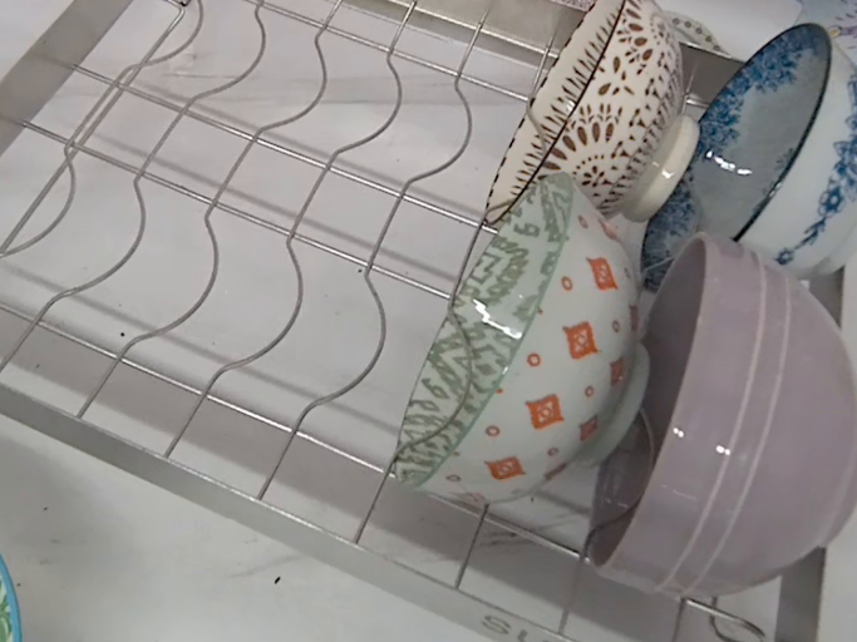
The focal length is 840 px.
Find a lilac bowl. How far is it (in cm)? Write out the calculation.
Location: (735, 472)
Opposite edges: (694, 596), (794, 279)
Apparent size = √((794 - 694)² + (596 - 279)²) = 332 px
Physical size ≈ 9.4 cm
Distance = focal length · physical size / apparent size = 840 · 9.4 / 332 = 23.8 cm
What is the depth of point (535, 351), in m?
0.245
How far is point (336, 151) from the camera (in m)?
0.451
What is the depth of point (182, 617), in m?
0.324
